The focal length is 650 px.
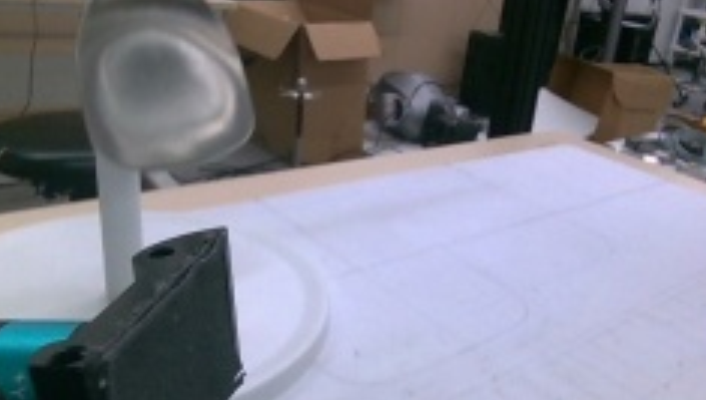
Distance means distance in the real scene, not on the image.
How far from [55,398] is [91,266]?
33.0cm

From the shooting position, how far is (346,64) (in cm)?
228.9

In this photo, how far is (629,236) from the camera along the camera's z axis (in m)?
0.501

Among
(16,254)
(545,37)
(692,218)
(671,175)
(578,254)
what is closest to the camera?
(16,254)

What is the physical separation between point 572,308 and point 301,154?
1997 millimetres

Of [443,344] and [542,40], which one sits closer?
[443,344]

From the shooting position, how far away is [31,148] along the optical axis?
1156 mm

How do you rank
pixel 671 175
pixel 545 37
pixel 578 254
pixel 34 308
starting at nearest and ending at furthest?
pixel 34 308 → pixel 578 254 → pixel 671 175 → pixel 545 37

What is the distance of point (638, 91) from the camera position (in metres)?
2.595

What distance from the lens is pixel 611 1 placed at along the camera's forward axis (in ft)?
11.004

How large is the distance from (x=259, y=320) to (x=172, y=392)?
0.865 ft

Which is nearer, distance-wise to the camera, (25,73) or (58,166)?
(58,166)

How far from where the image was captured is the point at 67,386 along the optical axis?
0.213 ft

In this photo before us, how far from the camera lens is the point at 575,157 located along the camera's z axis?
68.7cm

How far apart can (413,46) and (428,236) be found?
2.795 meters

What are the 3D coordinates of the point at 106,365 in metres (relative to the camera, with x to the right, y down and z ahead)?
(-0.024, 0.016, 0.066)

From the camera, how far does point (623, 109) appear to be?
8.303 feet

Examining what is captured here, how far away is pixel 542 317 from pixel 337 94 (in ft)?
6.579

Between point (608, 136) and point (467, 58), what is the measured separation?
3.363 ft

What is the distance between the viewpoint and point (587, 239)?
486 mm

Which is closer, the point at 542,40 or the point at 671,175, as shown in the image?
the point at 671,175

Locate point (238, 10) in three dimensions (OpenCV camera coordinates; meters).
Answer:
(-0.401, -0.679, 2.440)

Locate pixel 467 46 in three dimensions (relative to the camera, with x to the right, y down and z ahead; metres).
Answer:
(0.597, -0.789, 3.365)
